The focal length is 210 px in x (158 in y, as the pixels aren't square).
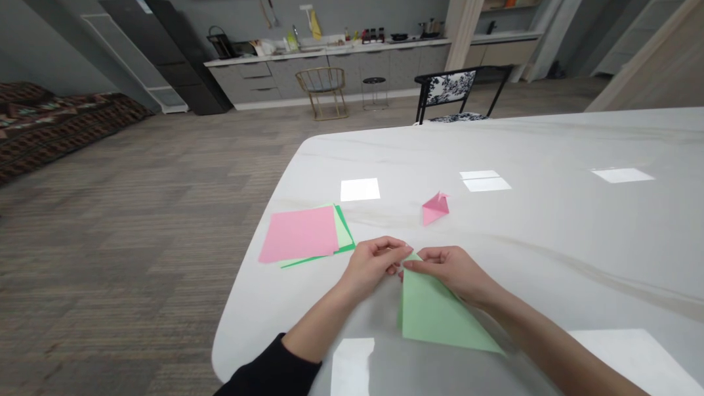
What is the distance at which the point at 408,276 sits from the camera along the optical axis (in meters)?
0.31

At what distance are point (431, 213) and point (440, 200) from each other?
0.04 meters

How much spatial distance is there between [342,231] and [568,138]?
2506 mm

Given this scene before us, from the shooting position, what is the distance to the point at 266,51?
2.71m

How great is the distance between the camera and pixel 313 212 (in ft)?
1.64

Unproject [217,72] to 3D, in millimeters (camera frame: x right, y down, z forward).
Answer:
(-1950, -2439, 2921)

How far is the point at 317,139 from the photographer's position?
2.459 feet

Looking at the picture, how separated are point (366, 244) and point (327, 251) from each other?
0.12m

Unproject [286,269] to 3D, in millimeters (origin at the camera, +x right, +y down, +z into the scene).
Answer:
(-119, 172, 404)

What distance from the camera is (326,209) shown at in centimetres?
50.2

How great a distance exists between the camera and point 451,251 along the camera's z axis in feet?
0.99

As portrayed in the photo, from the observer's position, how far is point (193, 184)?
73.96 inches

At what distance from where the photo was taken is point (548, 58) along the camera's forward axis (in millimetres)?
2837

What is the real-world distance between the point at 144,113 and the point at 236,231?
4085 millimetres

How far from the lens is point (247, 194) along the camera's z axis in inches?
63.29

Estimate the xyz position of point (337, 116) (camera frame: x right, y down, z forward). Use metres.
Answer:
(-0.192, -1.453, 2.684)
